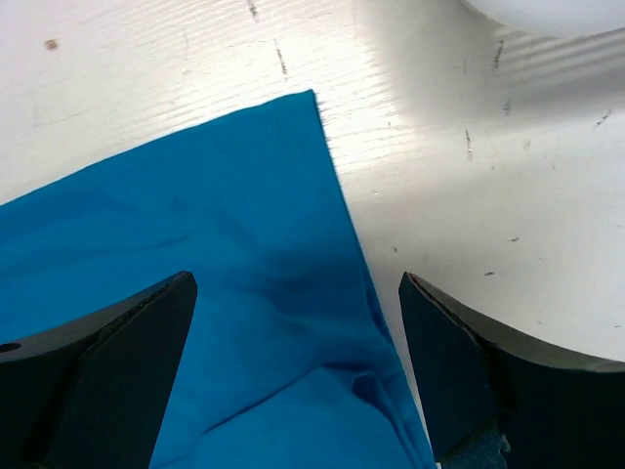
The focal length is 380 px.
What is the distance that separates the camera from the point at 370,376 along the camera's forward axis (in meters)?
0.216

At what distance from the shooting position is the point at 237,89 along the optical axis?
20.0 centimetres

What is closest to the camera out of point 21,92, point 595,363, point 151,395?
point 595,363

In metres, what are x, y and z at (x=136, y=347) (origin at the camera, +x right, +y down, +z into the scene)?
(-0.047, 0.028, 0.100)

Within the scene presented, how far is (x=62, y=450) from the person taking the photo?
0.244ft

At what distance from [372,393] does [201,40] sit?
0.212 metres

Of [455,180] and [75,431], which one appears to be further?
[455,180]

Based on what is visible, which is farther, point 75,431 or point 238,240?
point 238,240

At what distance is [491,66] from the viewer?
186mm

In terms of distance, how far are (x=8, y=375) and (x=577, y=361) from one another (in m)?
0.096

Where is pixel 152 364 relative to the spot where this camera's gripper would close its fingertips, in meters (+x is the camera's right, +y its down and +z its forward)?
(-0.040, 0.020, -0.038)

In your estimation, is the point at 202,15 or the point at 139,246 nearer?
the point at 202,15

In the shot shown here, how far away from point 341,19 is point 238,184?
0.098 meters

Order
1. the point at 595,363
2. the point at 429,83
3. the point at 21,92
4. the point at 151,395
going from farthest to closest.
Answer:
the point at 21,92
the point at 429,83
the point at 151,395
the point at 595,363

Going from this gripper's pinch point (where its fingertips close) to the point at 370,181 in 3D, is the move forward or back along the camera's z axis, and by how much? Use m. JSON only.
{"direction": "forward", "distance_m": 0.052}

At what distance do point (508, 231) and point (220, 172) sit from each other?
0.156 meters

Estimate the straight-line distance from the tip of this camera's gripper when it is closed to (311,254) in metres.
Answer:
0.062

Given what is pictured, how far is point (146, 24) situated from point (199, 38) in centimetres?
2.9

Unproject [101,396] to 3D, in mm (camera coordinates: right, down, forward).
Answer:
(-47, 35, 84)

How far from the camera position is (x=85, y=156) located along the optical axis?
0.702ft

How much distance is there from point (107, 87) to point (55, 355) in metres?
0.182

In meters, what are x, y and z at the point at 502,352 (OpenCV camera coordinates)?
(0.038, 0.022, 0.076)

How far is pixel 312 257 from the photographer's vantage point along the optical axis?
0.691 ft

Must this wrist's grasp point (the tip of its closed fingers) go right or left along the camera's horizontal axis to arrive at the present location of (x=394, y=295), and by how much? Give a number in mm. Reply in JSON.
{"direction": "right", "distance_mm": 51}

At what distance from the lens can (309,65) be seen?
194mm

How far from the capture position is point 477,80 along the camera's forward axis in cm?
18.7

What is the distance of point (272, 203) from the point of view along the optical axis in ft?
0.681
